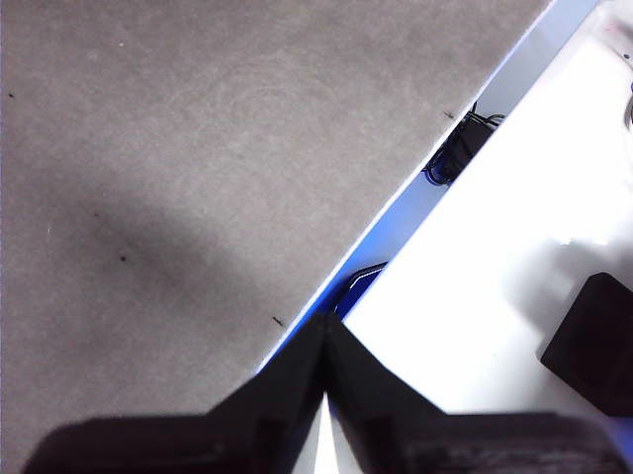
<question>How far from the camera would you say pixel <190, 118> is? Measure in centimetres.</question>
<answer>33.4 cm</answer>
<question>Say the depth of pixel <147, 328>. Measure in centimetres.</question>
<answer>28.6 cm</answer>
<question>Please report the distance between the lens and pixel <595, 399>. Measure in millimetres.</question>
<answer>302 mm</answer>
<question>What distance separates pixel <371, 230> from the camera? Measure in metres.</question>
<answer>0.333 m</answer>
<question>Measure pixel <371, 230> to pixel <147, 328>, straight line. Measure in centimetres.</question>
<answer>16.7 cm</answer>
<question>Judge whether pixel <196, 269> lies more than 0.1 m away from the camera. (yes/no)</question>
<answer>yes</answer>
